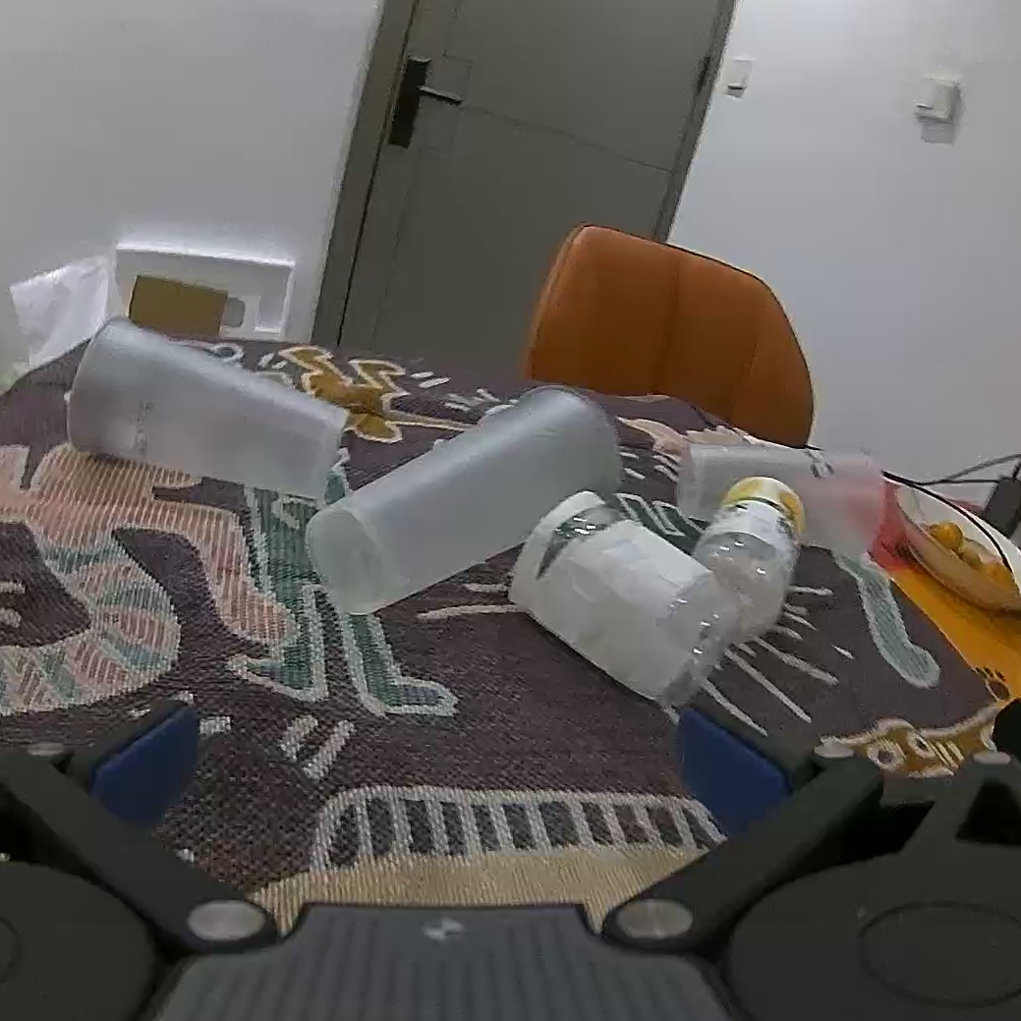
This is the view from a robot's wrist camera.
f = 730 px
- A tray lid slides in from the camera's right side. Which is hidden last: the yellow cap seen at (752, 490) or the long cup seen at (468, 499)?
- The long cup
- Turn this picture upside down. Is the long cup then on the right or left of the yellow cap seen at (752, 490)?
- Right
